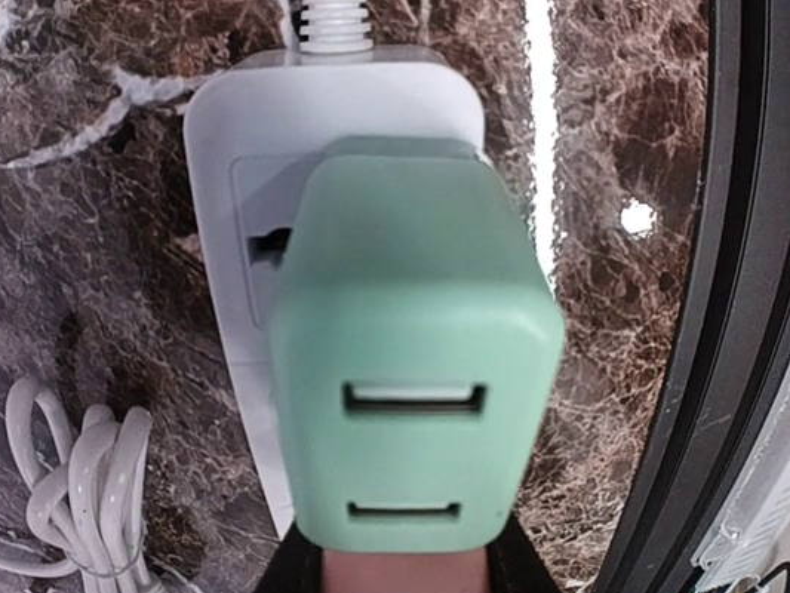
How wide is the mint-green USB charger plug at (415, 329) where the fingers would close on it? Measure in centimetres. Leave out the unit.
2.7
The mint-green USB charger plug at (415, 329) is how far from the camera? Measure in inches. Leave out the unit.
1.7
